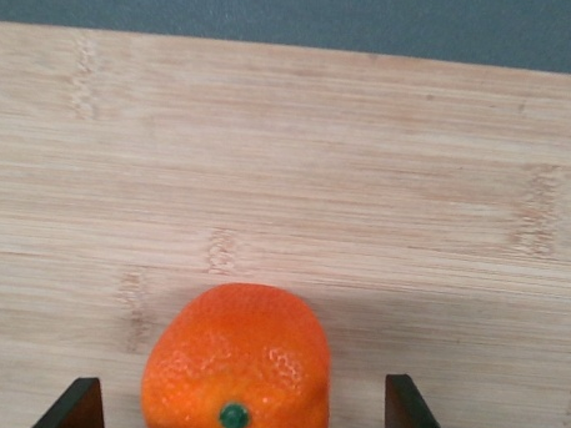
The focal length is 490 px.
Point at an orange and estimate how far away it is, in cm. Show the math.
Position in the image: (235, 381)
Edges: (141, 386), (327, 386)
Span in the image = 327 - 141 = 186 px
Physical span ≈ 6.0 cm
Distance from the camera = focal length × physical span / span in the image = 490 × 6.0 / 186 = 15.8 cm
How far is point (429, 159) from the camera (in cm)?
18.9
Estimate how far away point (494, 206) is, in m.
0.190
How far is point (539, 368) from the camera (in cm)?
19.8
